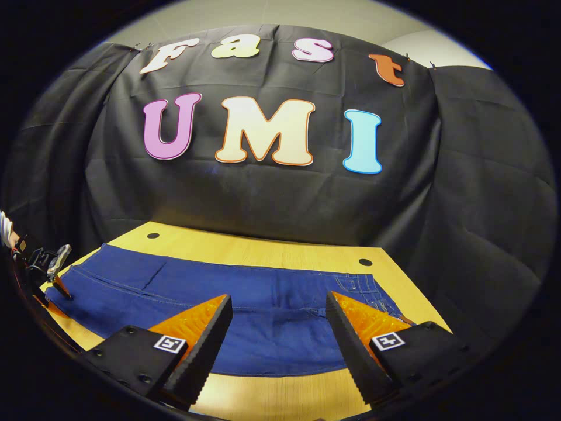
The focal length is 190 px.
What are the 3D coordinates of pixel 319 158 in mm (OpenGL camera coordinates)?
(131, 201, -601)

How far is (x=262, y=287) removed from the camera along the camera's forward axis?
0.42 metres

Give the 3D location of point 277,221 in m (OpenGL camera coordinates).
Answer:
(-0.011, -0.046, -0.667)

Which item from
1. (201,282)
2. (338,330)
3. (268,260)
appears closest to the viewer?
(338,330)

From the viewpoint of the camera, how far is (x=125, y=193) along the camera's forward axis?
0.56 metres

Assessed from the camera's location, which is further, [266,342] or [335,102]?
[335,102]

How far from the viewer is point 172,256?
19.53 inches

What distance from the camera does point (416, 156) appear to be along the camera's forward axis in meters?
0.64

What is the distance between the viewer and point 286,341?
0.26 metres

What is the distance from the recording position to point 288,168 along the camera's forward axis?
0.61 metres

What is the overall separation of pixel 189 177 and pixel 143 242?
32.1 cm

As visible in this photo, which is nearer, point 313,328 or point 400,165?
point 313,328

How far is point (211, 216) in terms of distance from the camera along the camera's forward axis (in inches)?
26.15

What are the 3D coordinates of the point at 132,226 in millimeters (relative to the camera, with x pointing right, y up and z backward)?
(-653, -75, -634)

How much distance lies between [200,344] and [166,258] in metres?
0.52

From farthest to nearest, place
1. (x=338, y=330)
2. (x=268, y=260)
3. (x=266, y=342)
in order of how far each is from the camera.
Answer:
(x=268, y=260)
(x=266, y=342)
(x=338, y=330)

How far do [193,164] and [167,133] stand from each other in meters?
0.18

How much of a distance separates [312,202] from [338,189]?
0.11 meters

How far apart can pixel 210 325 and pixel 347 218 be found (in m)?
0.66

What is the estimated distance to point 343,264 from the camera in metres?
0.56

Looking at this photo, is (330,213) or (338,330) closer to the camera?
(338,330)

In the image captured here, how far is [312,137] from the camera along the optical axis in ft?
1.90

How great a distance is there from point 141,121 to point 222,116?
1.098 ft
